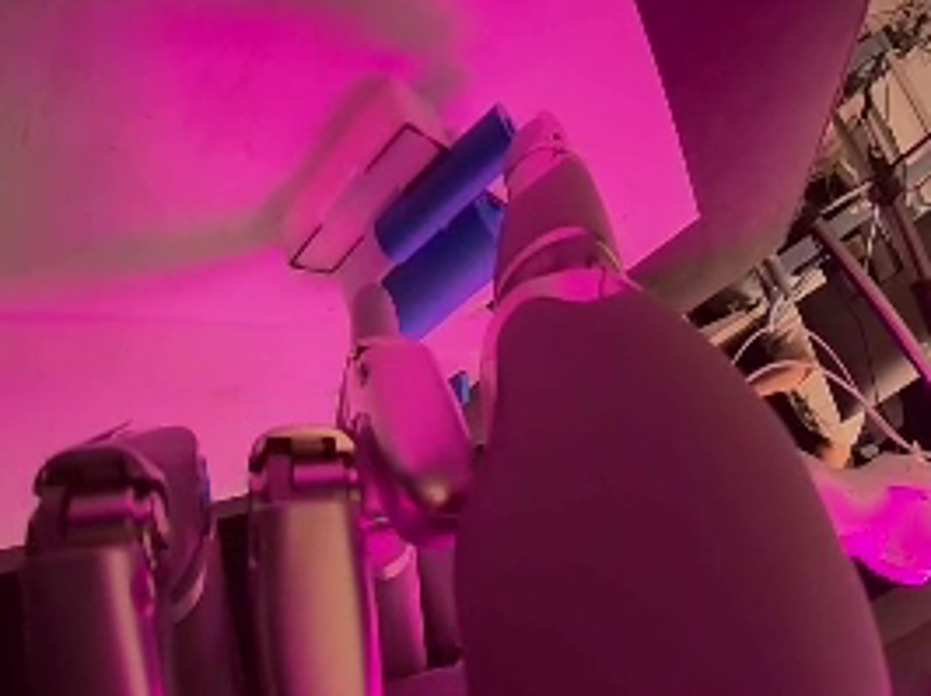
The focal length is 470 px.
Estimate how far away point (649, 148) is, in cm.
21.6
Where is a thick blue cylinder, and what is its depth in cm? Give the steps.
Location: (474, 162)
Edge pixels: (384, 250), (510, 124)
Span in the image = sqrt((510 - 384)^2 + (250 - 124)^2) = 178 px
True span ≈ 5.0 cm
Depth = focal length * true span / span in the image = 470 * 5.0 / 178 = 13.2 cm
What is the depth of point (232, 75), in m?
0.09
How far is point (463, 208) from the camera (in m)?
0.15
